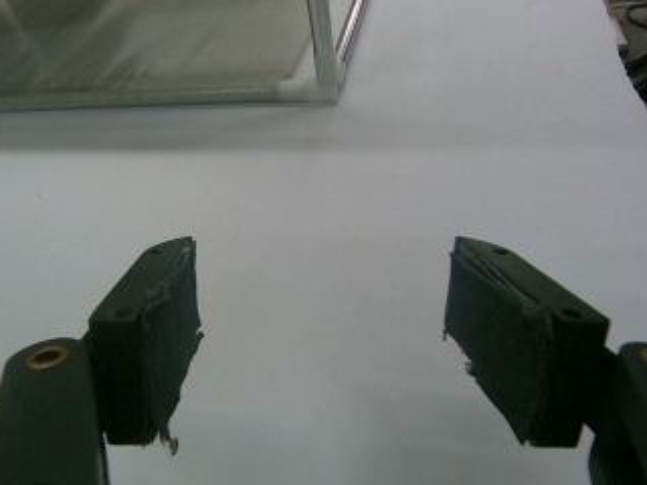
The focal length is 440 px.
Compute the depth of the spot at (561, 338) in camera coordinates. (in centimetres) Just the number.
6.9
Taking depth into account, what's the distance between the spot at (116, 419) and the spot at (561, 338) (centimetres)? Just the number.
7.1
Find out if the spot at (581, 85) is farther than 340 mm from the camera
No.
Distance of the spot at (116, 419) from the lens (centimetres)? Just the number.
6.9
